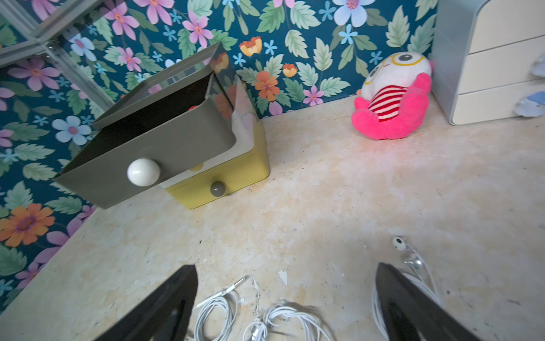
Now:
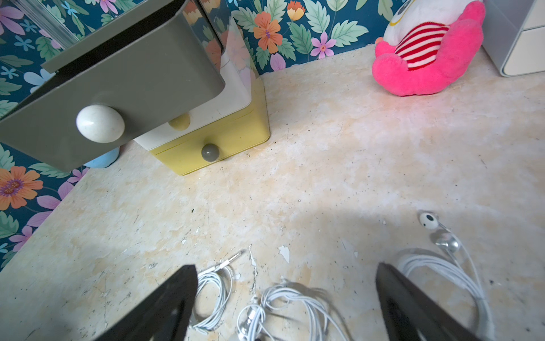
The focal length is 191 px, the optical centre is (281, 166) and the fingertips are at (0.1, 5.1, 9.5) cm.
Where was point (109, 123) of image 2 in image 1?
[151, 171]
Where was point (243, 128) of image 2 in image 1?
[246, 167]
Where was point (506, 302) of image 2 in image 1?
[459, 308]
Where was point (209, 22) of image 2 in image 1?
[217, 80]
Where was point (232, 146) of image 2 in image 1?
[236, 183]
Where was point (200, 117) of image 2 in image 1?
[211, 160]
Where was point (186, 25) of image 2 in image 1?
[212, 104]
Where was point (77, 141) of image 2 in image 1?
[121, 185]
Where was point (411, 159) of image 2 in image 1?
[386, 192]
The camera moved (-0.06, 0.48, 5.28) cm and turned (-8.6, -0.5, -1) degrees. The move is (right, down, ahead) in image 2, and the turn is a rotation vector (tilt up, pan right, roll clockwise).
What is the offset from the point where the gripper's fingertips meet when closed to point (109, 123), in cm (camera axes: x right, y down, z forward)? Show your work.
Same point in image 1: (151, 171)
Lens distortion: small
With the camera's turn undone = (151, 171) rotated by (8.6, 0.5, 1) degrees = (153, 140)
Parallax in x = 153 - 109 = 44 px
Pixels from centre = 153 - 281 = -128 px
Depth = (focal length * move right - pixels from centre * move ahead) / parallax = (191 * (-0.06) - (-128) * 5.28) / 44 = (-11.46 - (-675.84)) / 44 = 664.38 / 44 = 15.1 cm
Right of the camera ~ -13.6 cm
Down from the camera ~ -3.2 cm
From the fingertips = (right, down, depth) - fingertips = (-13.6, -3.2, 15.1) - (0.1, 5.1, 9.5) = (-13.7, -8.3, 5.6) cm
Would closing now pinch that exact spot? no
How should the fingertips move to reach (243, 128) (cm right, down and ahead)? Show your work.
Same point in image 1: (246, 167)
Lens distortion: small, but non-square pixels can throw off triangulation
Depth by eye ~ 31.2 cm
Right of the camera ~ -6.2 cm
Down from the camera ~ -5.8 cm
From the fingertips = (right, down, depth) - fingertips = (-6.2, -5.8, 31.2) - (0.1, 5.1, 9.5) = (-6.3, -10.9, 21.7) cm
Would closing now pinch that exact spot? no
